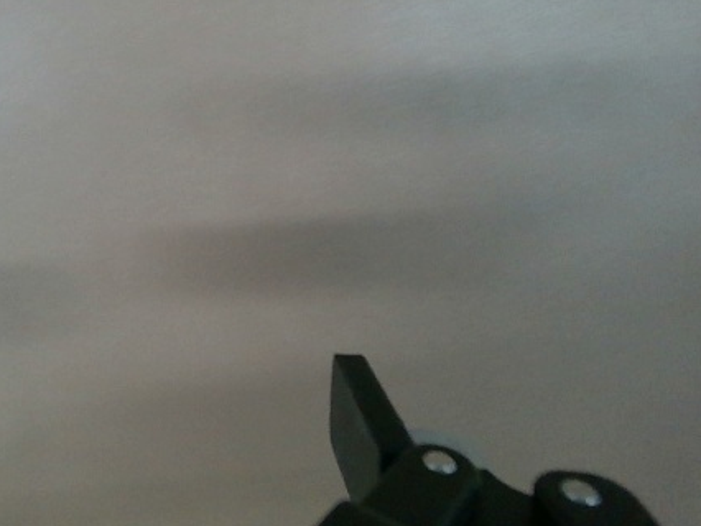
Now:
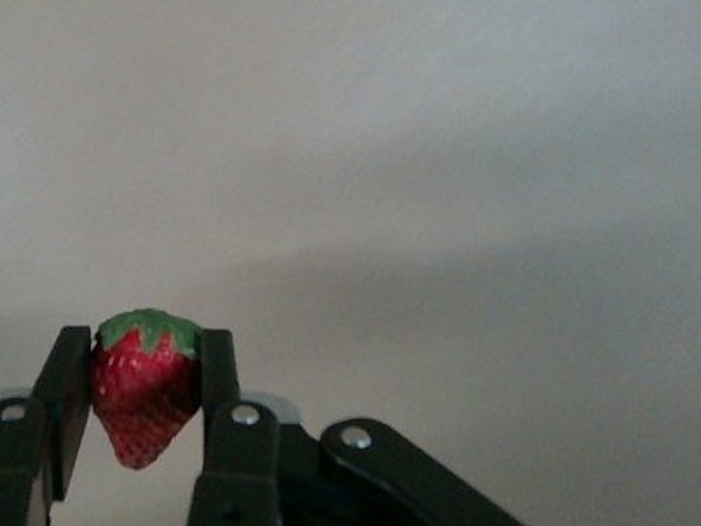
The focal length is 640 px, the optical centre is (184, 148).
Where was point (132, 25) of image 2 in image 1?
[392, 53]
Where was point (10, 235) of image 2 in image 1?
[256, 229]
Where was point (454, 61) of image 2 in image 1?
[670, 123]
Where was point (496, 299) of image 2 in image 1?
[660, 332]
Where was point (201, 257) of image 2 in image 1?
[419, 266]
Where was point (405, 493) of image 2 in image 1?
on the gripper
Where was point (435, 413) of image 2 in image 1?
[590, 417]
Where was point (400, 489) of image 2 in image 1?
on the gripper
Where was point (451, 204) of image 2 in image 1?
[640, 247]
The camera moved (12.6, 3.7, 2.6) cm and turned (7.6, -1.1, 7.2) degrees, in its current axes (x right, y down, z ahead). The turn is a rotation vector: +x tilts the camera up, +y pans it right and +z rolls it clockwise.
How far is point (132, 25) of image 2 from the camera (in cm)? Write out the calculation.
In image 1: (392, 53)
Lens distortion: small
Corrected for the turn = (392, 53) rotated by (-7.6, 1.1, -7.2) degrees = (395, 112)
Shift in x = 395 - 132 = 263 px
Pixels from centre = 395 - 184 = 211 px
Depth = (focal length * move right - pixels from centre * move ahead) / shift = (640 * 12.6 - 211 * 2.6) / 263 = (8064 - 548.6) / 263 = 7515.4 / 263 = 28.6 cm
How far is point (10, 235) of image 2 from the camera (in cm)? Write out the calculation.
In image 1: (256, 229)
Lens distortion: small
Corrected for the turn = (256, 229) rotated by (-7.6, 1.1, -7.2) degrees = (286, 306)
Shift in x = 286 - 10 = 276 px
Pixels from centre = 286 - 184 = 102 px
Depth = (focal length * move right - pixels from centre * move ahead) / shift = (640 * 12.6 - 102 * 2.6) / 276 = (8064 - 265.2) / 276 = 7798.8 / 276 = 28.3 cm
